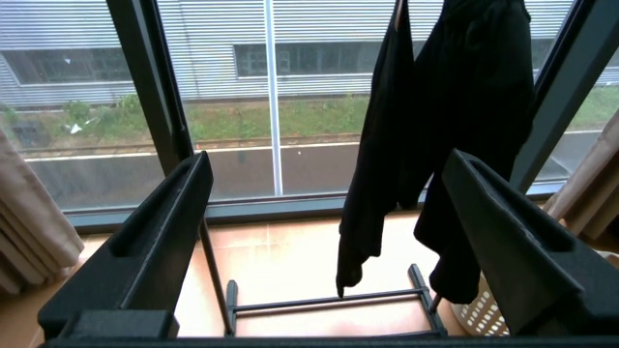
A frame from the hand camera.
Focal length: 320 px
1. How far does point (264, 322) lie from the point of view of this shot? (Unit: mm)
1209
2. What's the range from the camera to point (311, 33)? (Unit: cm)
110.5
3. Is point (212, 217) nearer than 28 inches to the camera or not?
No
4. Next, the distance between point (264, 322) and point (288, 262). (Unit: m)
0.298
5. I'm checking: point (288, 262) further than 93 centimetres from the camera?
Yes
